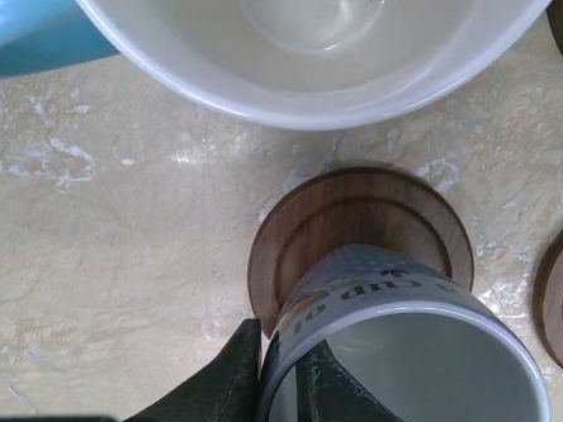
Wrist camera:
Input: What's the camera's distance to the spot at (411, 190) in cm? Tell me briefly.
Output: The depth is 18.4 cm.
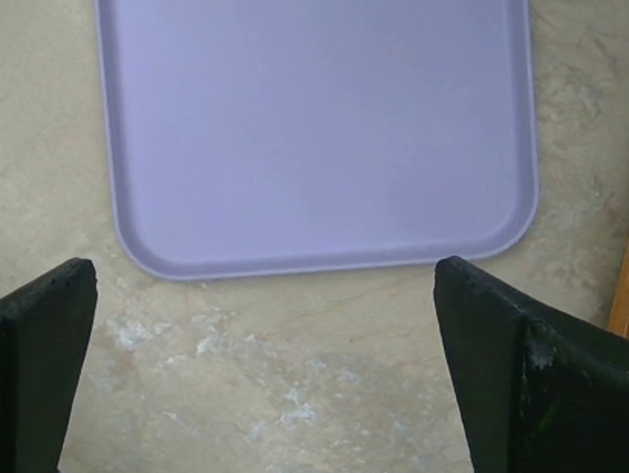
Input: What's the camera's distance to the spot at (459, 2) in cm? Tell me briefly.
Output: The depth is 31.4 cm.
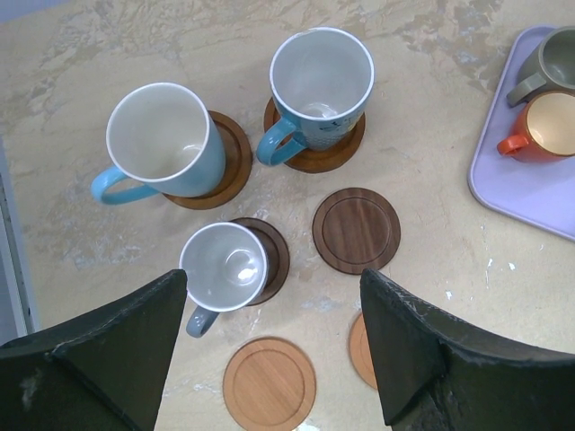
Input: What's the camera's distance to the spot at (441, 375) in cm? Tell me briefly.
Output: The depth is 7.1 cm.
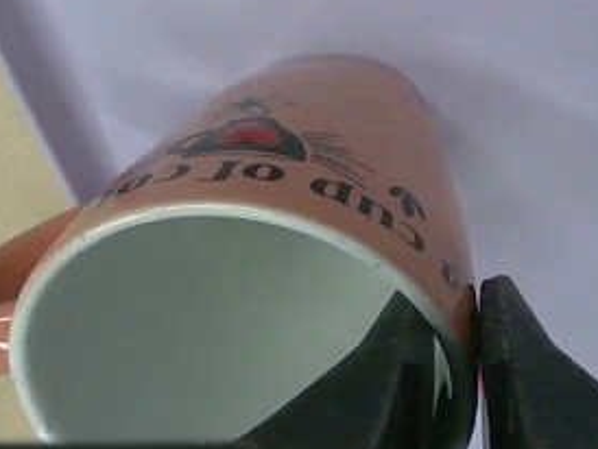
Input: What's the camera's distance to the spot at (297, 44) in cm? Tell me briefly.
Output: The depth is 19.5 cm.
